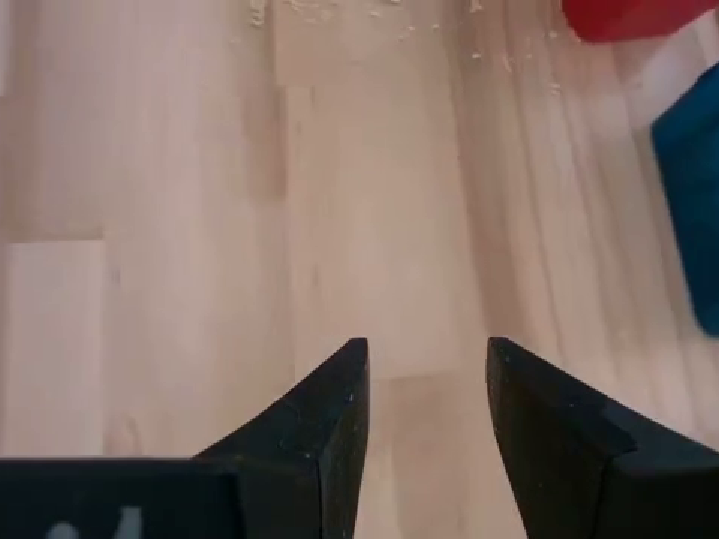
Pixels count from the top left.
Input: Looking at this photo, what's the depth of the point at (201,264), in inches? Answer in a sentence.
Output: The depth is 10.2 inches.
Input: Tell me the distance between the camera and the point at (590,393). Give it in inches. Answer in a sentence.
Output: It's roughly 2.9 inches from the lens.
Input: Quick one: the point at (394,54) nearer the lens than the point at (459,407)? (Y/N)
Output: N
